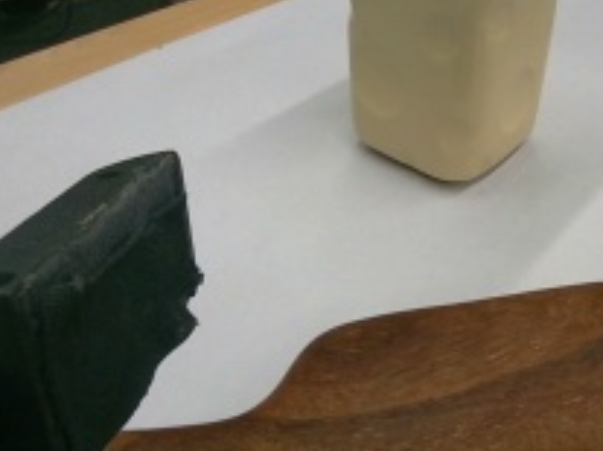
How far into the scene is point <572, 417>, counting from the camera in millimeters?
Approximately 163 mm.

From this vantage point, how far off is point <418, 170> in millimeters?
Approximately 330 mm.

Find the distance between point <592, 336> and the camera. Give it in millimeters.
Approximately 180 mm.

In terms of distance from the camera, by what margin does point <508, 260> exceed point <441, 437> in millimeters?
Approximately 108 mm.

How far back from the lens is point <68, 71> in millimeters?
Approximately 470 mm.

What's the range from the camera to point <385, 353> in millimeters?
Approximately 194 mm.

